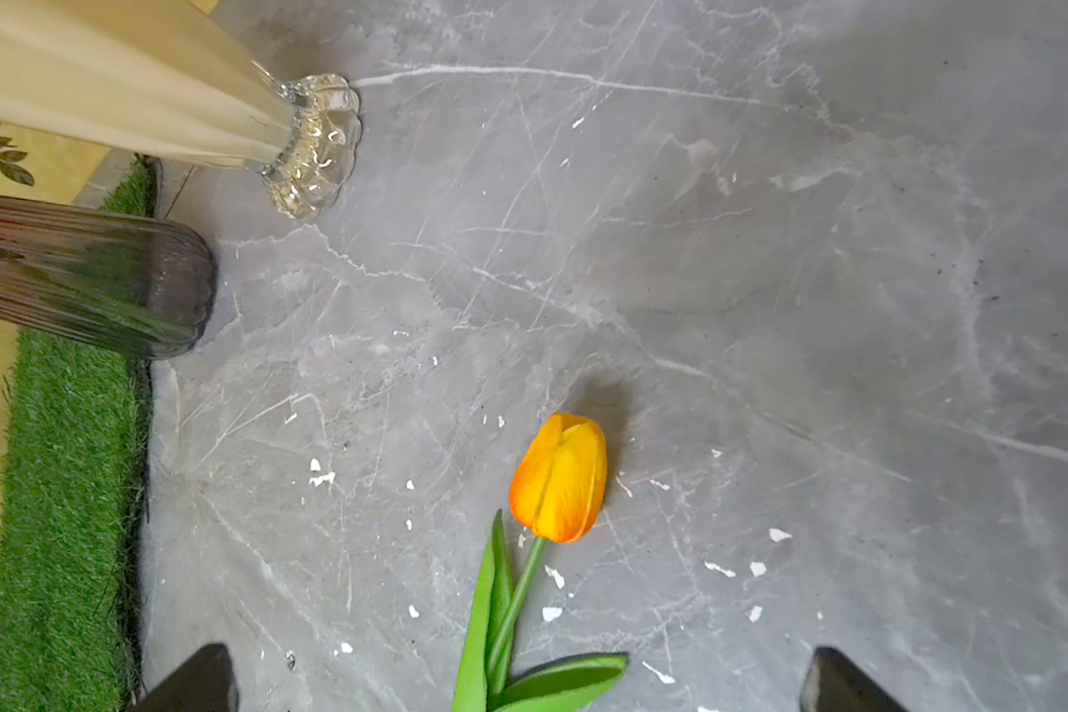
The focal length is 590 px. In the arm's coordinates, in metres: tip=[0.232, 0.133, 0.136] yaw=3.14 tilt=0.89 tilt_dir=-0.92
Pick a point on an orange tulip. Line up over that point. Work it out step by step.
Orange tulip: pixel (556, 492)
Spot straight below the gripper: (751, 571)
Gap right in the image ~ -0.057 m
Gap up in the image ~ 0.023 m
Image right, in the arm's axes = (cos(yaw), sin(yaw)) = (cos(3.14), sin(3.14)) = (-1.000, 0.002)
Image up, in the arm's axes = (-sin(yaw), cos(yaw)) = (-0.002, -1.000)
Move = gap right * image right + gap up * image up = -0.057 * (-1.000, 0.002) + 0.023 * (-0.002, -1.000) = (0.057, -0.023) m
Target = tip + move = (0.232, 0.133) + (0.057, -0.023) = (0.289, 0.110) m
Distance to move = sqrt(0.057**2 + (-0.023)**2) = 0.061 m
Lined up before moving (within 0.02 m)? 0.061 >= 0.02, so no
